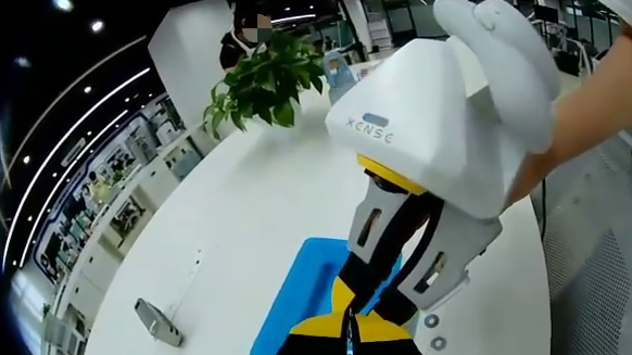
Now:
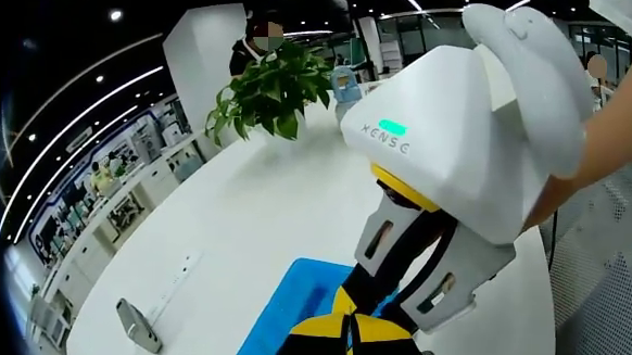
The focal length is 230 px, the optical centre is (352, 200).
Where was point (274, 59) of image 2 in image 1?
[264, 50]
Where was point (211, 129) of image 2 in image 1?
[206, 124]
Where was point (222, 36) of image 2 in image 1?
[208, 31]
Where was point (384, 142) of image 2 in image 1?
moved
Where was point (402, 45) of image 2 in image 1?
[390, 23]
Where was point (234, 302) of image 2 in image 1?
[248, 287]
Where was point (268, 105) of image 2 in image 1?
[264, 96]
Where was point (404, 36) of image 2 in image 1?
[391, 14]
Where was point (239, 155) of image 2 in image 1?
[238, 147]
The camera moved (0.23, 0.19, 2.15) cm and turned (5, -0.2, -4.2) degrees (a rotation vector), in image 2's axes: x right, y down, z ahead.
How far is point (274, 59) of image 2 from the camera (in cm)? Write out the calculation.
In image 1: (264, 50)
Lens distortion: too large to triangulate
Depth ≈ 50.4 cm
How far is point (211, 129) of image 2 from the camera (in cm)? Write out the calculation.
In image 1: (206, 124)
Lens distortion: too large to triangulate
Depth ≈ 52.5 cm
